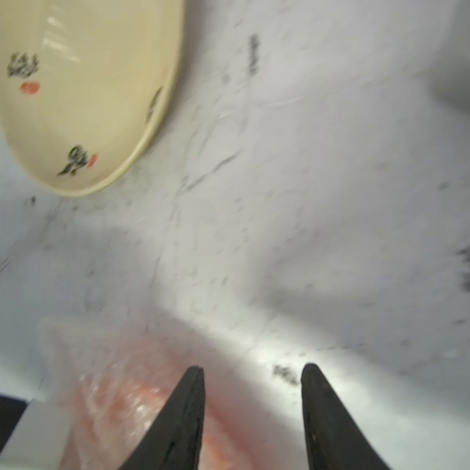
Operator: State whether the cream dinner plate located at (x=82, y=59) appears left or right of the gripper.
Robot: left
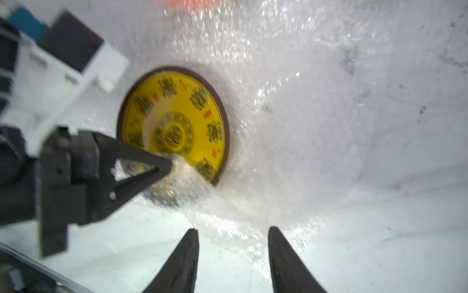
Operator: State whether the yellow plate located at (x=173, y=118) appears left or right of the gripper.
Robot: left
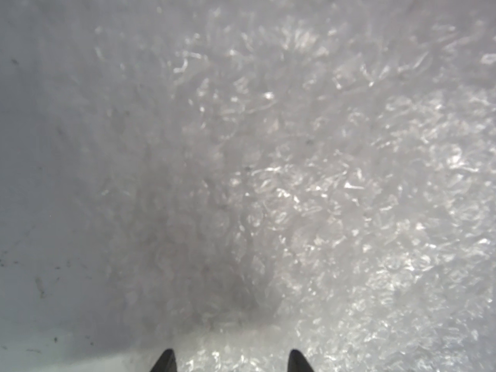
Operator: State whether the bubble wrap located at (x=354, y=151) appears left or right of the gripper.
Robot: right
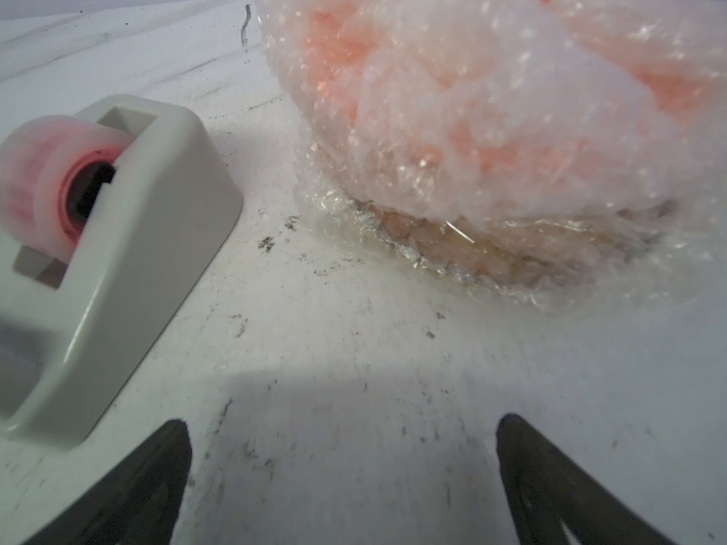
Operator: State whether the bubble wrap located at (x=552, y=130) appears left or right of the gripper.
Robot: right
